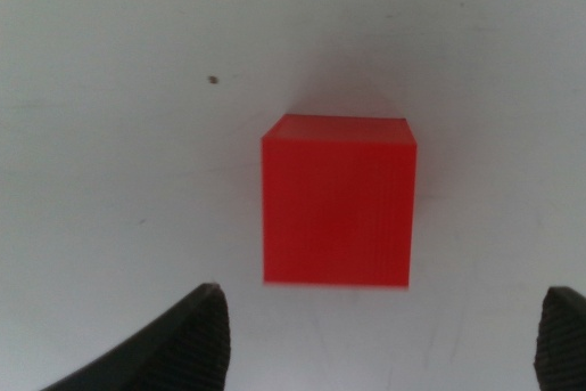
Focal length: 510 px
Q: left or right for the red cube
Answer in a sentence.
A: To reach the red cube, the hand has to go left.
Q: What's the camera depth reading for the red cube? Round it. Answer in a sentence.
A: By my estimate, the red cube is 0.16 metres from the camera.
